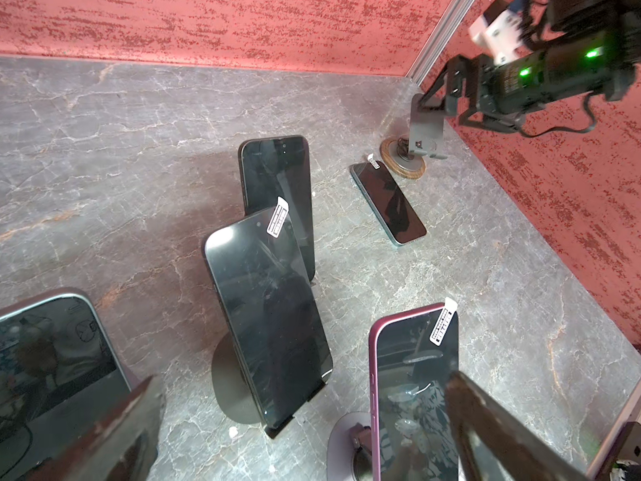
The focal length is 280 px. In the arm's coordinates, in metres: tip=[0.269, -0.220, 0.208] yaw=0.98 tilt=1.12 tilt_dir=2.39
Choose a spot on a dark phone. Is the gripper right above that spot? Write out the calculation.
Dark phone: pixel (256, 264)
Spot straight below the gripper: (231, 426)
Gap right in the image ≈ -0.009 m (measured parallel to the ground, though from here the point appears right of the landing spot)
Gap up in the image ≈ 0.085 m
Image right, in the arm's axes = (cos(yaw), sin(yaw)) = (cos(0.98), sin(0.98)) = (0.557, 0.830)
Image up, in the arm's axes = (-sin(yaw), cos(yaw)) = (-0.830, 0.557)
Move = gap right × image right + gap up × image up = -0.009 × (0.557, 0.830) + 0.085 × (-0.830, 0.557) = (-0.076, 0.040) m
Goal = tip + move = (0.269, -0.220) + (-0.076, 0.040) = (0.193, -0.180) m
Length of the move = √((-0.076)² + 0.040²) = 0.086 m
Lined up (within 0.02 m)? 0.086 ≥ 0.02, so no
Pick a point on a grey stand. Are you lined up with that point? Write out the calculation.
Grey stand: pixel (231, 389)
Spot straight below the gripper: (231, 426)
Gap right in the image ≈ -0.005 m
Gap up in the image ≈ 0.027 m
Image right, in the arm's axes = (cos(yaw), sin(yaw)) = (cos(0.98), sin(0.98)) = (0.557, 0.830)
Image up, in the arm's axes = (-sin(yaw), cos(yaw)) = (-0.830, 0.557)
Move = gap right × image right + gap up × image up = -0.005 × (0.557, 0.830) + 0.027 × (-0.830, 0.557) = (-0.025, 0.011) m
Goal = tip + move = (0.269, -0.220) + (-0.025, 0.011) = (0.244, -0.209) m
Length of the move = √((-0.025)² + 0.011²) = 0.027 m
Lined up (within 0.02 m)? 0.027 ≥ 0.02, so no
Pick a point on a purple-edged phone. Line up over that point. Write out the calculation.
Purple-edged phone: pixel (413, 338)
Spot straight below the gripper: (231, 426)
Gap right in the image ≈ 0.093 m
Gap up in the image ≈ 0.039 m
Image right, in the arm's axes = (cos(yaw), sin(yaw)) = (cos(0.98), sin(0.98)) = (0.557, 0.830)
Image up, in the arm's axes = (-sin(yaw), cos(yaw)) = (-0.830, 0.557)
Move = gap right × image right + gap up × image up = 0.093 × (0.557, 0.830) + 0.039 × (-0.830, 0.557) = (0.019, 0.099) m
Goal = tip + move = (0.269, -0.220) + (0.019, 0.099) = (0.288, -0.121) m
Length of the move = √(0.019² + 0.099²) = 0.101 m
Lined up before moving (within 0.02 m)? 0.101 ≥ 0.02, so no
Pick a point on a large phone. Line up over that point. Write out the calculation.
Large phone: pixel (393, 210)
Spot straight below the gripper: (231, 426)
Gap right in the image ≈ 0.212 m
Gap up in the image ≈ 0.267 m
Image right, in the arm's axes = (cos(yaw), sin(yaw)) = (cos(0.98), sin(0.98)) = (0.557, 0.830)
Image up, in the arm's axes = (-sin(yaw), cos(yaw)) = (-0.830, 0.557)
Move = gap right × image right + gap up × image up = 0.212 × (0.557, 0.830) + 0.267 × (-0.830, 0.557) = (-0.104, 0.325) m
Goal = tip + move = (0.269, -0.220) + (-0.104, 0.325) = (0.165, 0.105) m
Length of the move = √((-0.104)² + 0.325²) = 0.341 m
Lined up before moving (within 0.02 m)? 0.341 ≥ 0.02, so no
